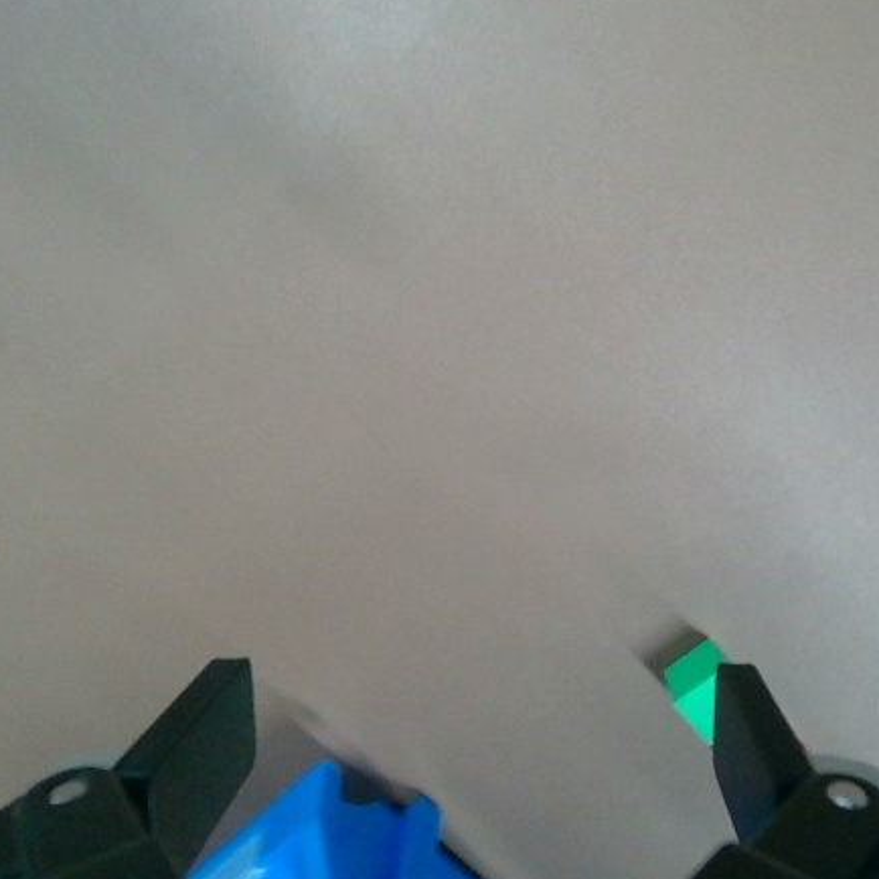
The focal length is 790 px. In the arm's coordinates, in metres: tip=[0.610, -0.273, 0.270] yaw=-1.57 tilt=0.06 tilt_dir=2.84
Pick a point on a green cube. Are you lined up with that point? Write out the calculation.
Green cube: at (691, 687)
Spot straight below the gripper: (524, 461)
Offset right in the picture ≈ 0.085 m
Offset up in the picture ≈ -0.115 m
Picture right, in the arm's axes = (cos(yaw), sin(yaw)) = (cos(-1.57), sin(-1.57)) = (0.001, -1.000)
Picture up, in the arm's axes = (-sin(yaw), cos(yaw)) = (1.000, 0.001)
Move = offset right × picture right + offset up × picture up = 0.085 × (0.001, -1.000) + (-0.115) × (1.000, 0.001) = (-0.115, -0.085) m
New position = tip + move = (0.610, -0.273) + (-0.115, -0.085) = (0.495, -0.358) m
Length of the move = √((-0.115)² + (-0.085)²) = 0.143 m
Lined up (within 0.02 m)? 0.143 ≥ 0.02, so no
